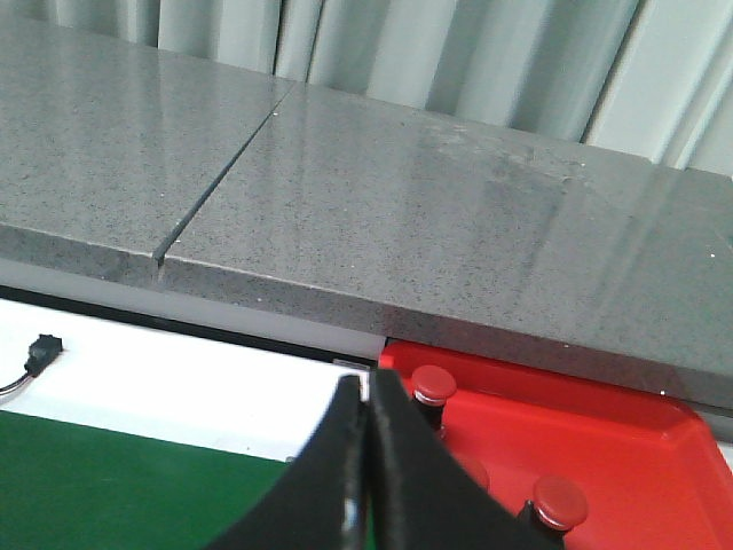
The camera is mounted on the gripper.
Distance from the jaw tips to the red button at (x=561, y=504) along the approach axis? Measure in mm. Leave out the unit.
212
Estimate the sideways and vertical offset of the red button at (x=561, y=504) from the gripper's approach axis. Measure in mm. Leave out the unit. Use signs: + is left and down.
[-132, 223]
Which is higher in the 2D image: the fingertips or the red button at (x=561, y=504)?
the fingertips
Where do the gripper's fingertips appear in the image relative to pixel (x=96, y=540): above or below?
above
